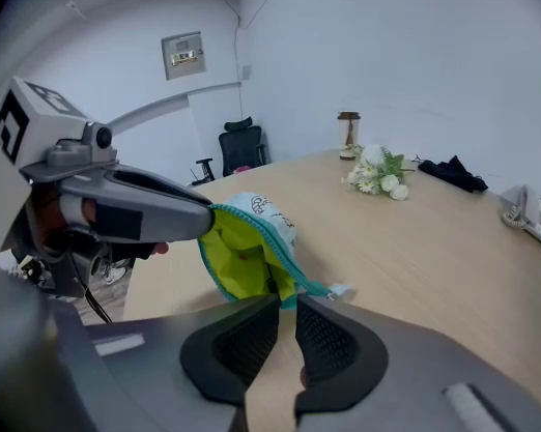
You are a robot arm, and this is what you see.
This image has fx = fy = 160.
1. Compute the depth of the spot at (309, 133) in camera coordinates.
~113.4 centimetres
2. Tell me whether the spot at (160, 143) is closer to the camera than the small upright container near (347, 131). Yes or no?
no
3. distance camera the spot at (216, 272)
~12.5 centimetres
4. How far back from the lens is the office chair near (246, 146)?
~185.3 centimetres
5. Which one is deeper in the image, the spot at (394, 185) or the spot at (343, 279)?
the spot at (394, 185)
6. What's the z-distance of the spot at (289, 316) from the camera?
~15.8 centimetres
